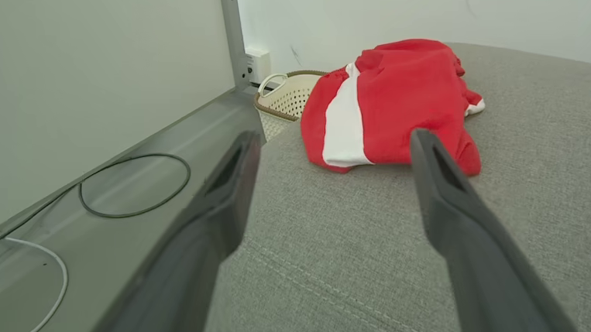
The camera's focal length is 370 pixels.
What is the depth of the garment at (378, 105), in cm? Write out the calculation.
Real span ≈ 17.5 cm
Edges: (306, 104), (484, 108)
Apparent span = √((484 − 306)² + (108 − 104)²) = 178 px
Depth = focal length × real span / apparent span = 370 × 17.5 / 178 = 36.4 cm
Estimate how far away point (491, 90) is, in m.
0.399
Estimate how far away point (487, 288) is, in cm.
6.4
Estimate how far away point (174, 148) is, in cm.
93.1
